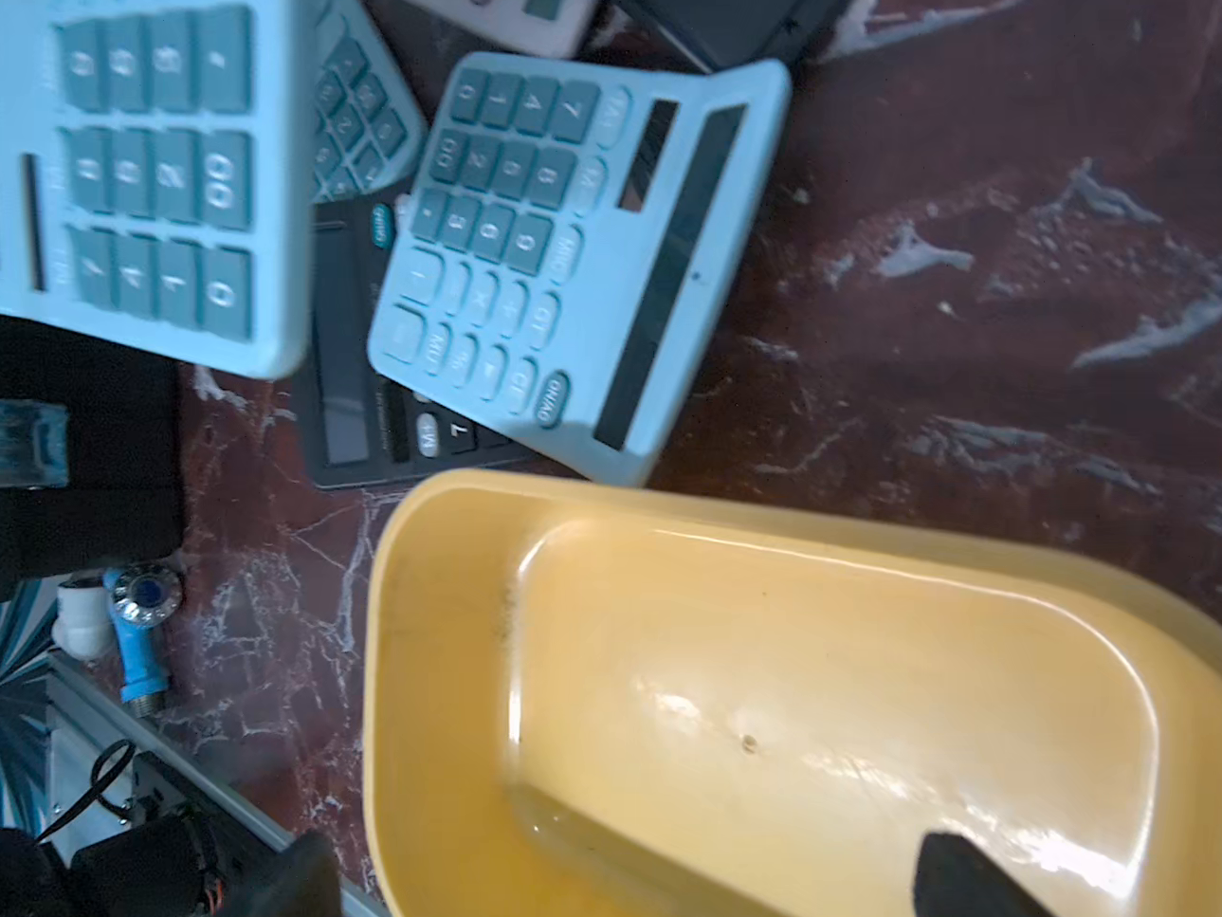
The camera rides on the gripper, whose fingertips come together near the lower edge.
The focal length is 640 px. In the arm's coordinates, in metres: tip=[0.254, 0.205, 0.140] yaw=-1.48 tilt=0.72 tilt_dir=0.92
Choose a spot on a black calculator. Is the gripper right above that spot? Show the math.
Black calculator: at (378, 431)
Spot straight below the gripper: (844, 678)
Offset right in the image ≈ -0.193 m
Offset up in the image ≈ 0.078 m
Image right, in the arm's axes = (cos(yaw), sin(yaw)) = (cos(-1.48), sin(-1.48)) = (0.091, -0.996)
Image up, in the arm's axes = (-sin(yaw), cos(yaw)) = (0.996, 0.091)
Move = offset right × image right + offset up × image up = -0.193 × (0.091, -0.996) + 0.078 × (0.996, 0.091) = (0.060, 0.199) m
New position = tip + move = (0.254, 0.205) + (0.060, 0.199) = (0.314, 0.404) m
Distance to move = √(0.060² + 0.199²) = 0.208 m
Lined up (within 0.02 m)? 0.208 ≥ 0.02, so no
